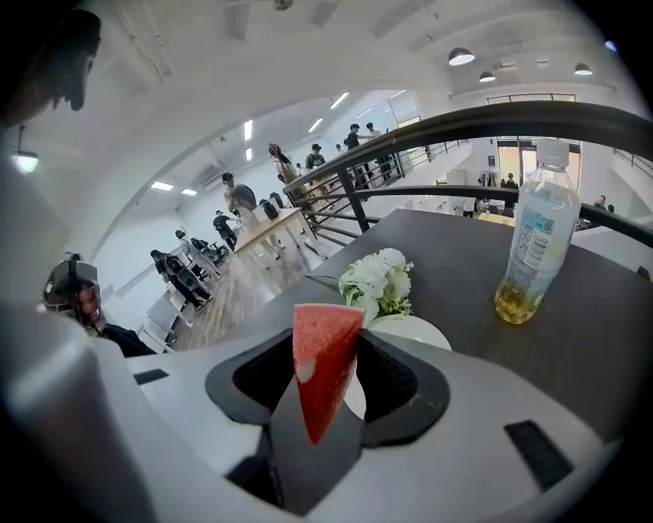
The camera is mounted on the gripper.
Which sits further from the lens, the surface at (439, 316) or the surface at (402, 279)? The surface at (402, 279).
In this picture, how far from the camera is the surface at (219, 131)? Around 147 cm.
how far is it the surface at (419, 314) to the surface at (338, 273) Around 22 cm.
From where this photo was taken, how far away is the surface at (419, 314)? Around 21 cm.
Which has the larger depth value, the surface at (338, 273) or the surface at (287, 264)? The surface at (287, 264).
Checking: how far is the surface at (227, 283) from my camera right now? Around 306 cm.
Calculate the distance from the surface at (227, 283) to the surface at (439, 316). Around 375 cm.
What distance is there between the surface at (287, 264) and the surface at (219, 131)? Around 219 cm.
